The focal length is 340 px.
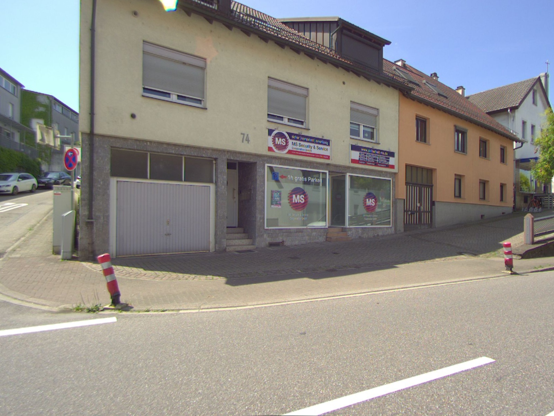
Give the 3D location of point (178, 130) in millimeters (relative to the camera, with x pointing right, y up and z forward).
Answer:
(-2889, 2179, 10126)

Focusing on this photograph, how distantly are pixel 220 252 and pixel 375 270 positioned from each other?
462 cm

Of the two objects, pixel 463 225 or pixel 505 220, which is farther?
pixel 505 220

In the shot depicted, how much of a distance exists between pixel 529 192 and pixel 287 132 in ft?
83.7

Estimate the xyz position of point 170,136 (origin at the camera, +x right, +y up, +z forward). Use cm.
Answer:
(-309, 199, 1004)

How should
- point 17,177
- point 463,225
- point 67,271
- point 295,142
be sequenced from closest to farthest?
point 67,271
point 295,142
point 463,225
point 17,177

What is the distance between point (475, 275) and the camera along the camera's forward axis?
8.57 meters

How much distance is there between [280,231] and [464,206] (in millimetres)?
13566

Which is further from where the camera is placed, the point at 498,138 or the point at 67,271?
the point at 498,138

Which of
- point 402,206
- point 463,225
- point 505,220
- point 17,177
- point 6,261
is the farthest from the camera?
point 17,177

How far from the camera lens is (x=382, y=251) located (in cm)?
1155

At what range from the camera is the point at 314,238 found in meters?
13.3

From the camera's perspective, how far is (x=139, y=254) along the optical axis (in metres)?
9.64

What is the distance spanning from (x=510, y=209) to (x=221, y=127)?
2356cm

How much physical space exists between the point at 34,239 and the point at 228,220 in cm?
612

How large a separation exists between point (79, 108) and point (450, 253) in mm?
12091

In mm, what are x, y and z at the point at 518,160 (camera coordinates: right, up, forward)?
(19158, 3599, 26304)

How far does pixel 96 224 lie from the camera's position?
9086 millimetres

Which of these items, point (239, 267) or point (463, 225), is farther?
point (463, 225)

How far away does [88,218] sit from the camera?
29.1 ft

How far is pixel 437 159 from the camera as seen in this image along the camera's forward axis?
18.1m

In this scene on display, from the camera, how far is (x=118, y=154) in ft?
31.9

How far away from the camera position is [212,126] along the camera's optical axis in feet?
35.4
